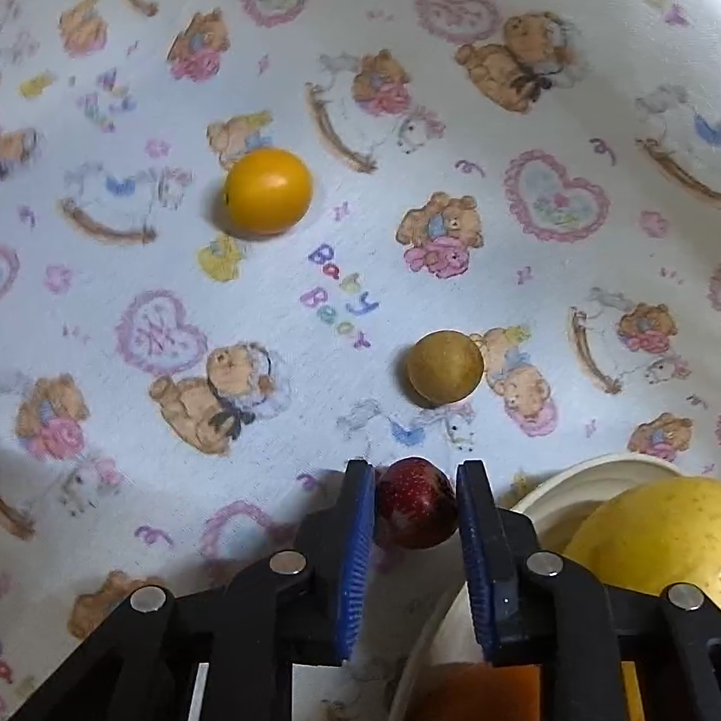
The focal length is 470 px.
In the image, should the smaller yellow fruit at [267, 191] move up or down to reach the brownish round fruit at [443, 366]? down
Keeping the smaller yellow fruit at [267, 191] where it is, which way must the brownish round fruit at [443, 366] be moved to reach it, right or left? left
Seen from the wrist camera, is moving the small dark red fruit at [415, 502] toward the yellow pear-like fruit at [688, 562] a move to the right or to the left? right
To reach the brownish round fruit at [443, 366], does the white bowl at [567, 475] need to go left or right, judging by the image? left
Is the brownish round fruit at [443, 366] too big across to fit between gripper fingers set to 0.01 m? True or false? True.
